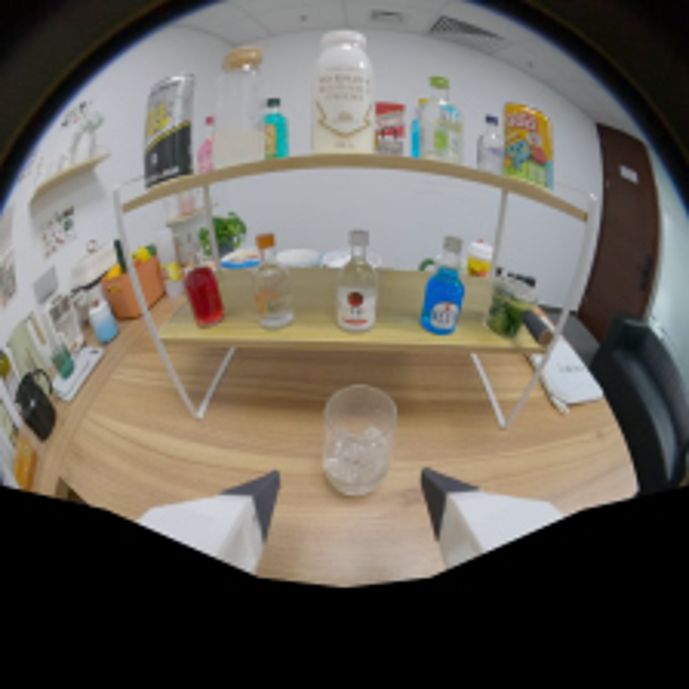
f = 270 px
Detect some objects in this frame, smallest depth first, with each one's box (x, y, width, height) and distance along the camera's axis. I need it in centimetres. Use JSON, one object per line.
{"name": "clear glass bottle", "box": [477, 114, 27, 61], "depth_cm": 21.6}
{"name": "clear glass bottle", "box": [265, 98, 24, 62], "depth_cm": 22.9}
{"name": "clear glass bottle", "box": [335, 231, 43, 101], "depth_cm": 23.6}
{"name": "blue liquid bottle", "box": [421, 237, 43, 98], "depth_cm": 24.2}
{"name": "clear glass bottle", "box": [197, 117, 18, 55], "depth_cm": 24.4}
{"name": "clear glass bottle", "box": [175, 234, 50, 92], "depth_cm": 25.4}
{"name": "red liquid bottle", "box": [185, 268, 40, 58], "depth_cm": 25.4}
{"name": "clear glass bottle", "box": [255, 234, 40, 95], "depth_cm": 26.0}
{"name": "clear glass cup", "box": [323, 384, 74, 111], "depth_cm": 27.9}
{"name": "two-tier wooden shelf", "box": [114, 154, 483, 274], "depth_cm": 31.7}
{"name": "orange box", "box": [102, 255, 64, 65], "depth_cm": 54.1}
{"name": "glass jar with leaves", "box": [200, 212, 46, 46], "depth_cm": 126.9}

